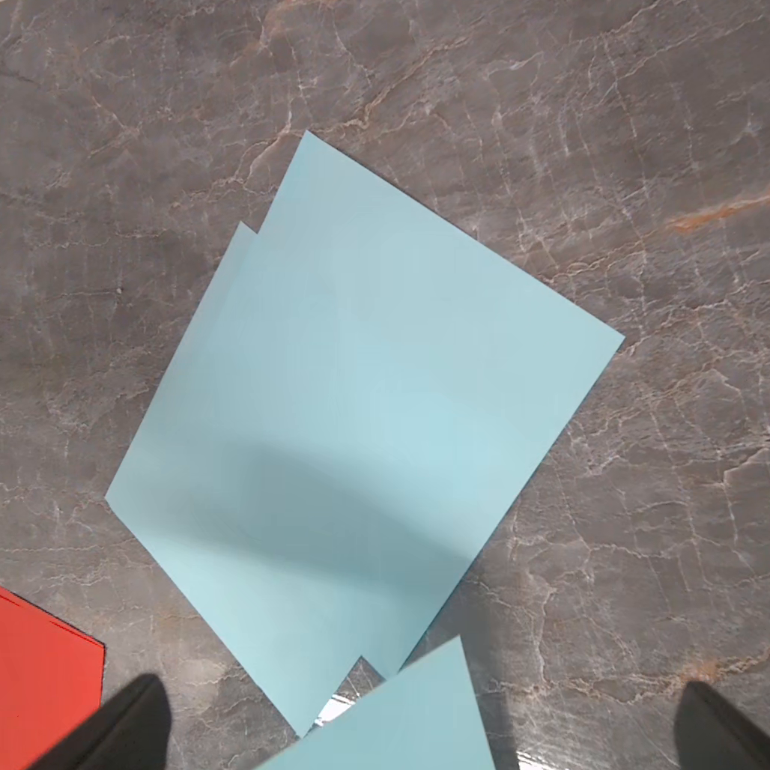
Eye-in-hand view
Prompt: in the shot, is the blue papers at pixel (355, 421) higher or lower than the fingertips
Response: The blue papers at pixel (355, 421) is higher in the shot.

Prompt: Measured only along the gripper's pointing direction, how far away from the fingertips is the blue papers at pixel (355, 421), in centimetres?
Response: The blue papers at pixel (355, 421) is 16.9 centimetres ahead.

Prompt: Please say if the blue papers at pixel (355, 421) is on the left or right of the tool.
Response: Hmm, left.

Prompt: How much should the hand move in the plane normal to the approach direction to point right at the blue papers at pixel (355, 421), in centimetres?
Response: To center the blue papers at pixel (355, 421) on the tool axis, the gripper moves 3.2 centimetres left and 2.6 centimetres down.

